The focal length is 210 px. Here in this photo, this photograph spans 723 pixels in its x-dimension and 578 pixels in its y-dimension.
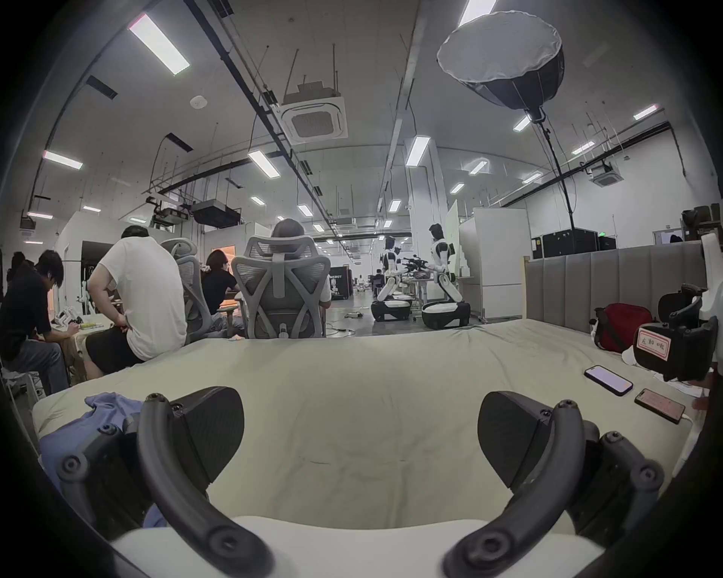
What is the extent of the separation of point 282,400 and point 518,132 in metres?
7.850

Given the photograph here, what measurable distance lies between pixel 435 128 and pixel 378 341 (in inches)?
252.77

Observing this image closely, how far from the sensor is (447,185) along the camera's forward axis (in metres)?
6.287

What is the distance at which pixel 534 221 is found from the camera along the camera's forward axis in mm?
5712

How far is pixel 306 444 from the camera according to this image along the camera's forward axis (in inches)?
12.02

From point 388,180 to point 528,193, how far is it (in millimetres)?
5176

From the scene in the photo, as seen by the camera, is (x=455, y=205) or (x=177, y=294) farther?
(x=455, y=205)

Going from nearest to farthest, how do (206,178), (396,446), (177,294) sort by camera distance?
(396,446)
(177,294)
(206,178)

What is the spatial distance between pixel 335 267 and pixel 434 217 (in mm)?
3877

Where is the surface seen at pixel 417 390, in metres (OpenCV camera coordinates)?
(0.137, 0.253, 0.490)

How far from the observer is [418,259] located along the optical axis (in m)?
2.829

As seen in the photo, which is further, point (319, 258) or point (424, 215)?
point (424, 215)

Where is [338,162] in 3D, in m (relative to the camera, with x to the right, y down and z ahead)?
(-0.790, -4.181, 6.232)

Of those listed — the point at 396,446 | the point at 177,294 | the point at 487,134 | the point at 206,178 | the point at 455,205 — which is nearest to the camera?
the point at 396,446

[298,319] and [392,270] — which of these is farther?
[392,270]

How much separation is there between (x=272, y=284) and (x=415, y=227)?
18.409 feet

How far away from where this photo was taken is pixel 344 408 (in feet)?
1.411

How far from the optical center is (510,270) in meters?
2.782

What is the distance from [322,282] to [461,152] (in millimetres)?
7444

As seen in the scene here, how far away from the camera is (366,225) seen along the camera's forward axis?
8.180 m

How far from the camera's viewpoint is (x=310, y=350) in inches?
34.49

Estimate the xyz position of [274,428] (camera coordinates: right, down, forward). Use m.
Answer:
(-0.174, 0.277, 0.346)

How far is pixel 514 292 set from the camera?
278.6 centimetres
